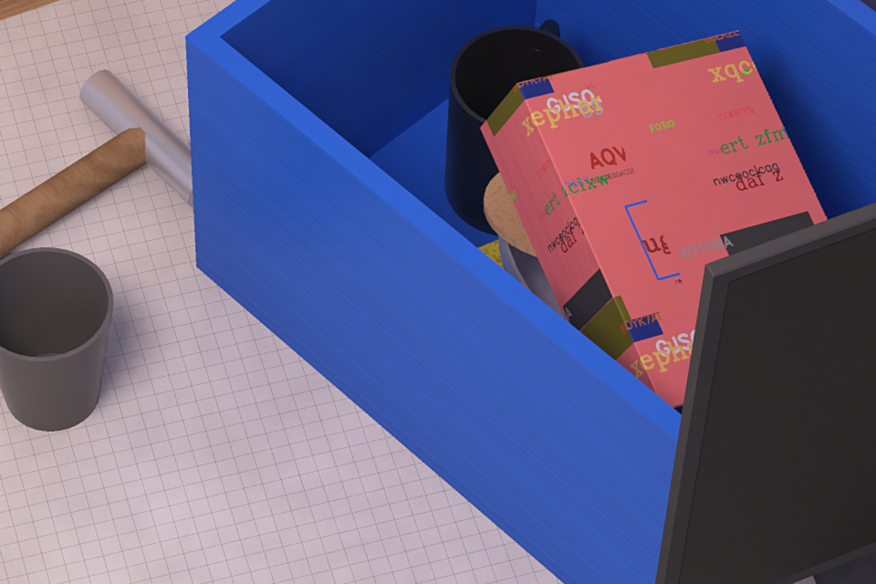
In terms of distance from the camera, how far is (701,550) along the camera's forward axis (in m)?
1.721

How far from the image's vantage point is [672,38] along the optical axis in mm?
2085

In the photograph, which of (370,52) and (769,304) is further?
(370,52)

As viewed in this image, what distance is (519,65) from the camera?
209.5 centimetres

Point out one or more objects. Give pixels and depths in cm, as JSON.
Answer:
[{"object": "hammer", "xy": [102, 162], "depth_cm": 210.3}, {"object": "box", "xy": [648, 191], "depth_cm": 188.4}]

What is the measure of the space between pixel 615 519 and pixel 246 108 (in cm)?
31.2

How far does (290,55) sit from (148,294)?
19.1 cm

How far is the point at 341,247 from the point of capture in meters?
1.920

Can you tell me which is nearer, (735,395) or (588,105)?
(735,395)

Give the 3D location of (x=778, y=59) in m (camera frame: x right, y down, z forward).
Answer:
(0.204, -0.139, 2.013)

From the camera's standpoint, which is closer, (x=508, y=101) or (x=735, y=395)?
(x=735, y=395)

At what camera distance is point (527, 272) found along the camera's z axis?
2.009m

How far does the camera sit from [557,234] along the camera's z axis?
188.3cm

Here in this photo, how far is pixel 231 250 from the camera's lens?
80.13 inches

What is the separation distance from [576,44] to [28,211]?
37.1cm

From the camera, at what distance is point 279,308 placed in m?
2.033

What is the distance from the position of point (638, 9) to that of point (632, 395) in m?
0.395

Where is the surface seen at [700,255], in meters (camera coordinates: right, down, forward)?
(0.146, -0.020, 1.878)
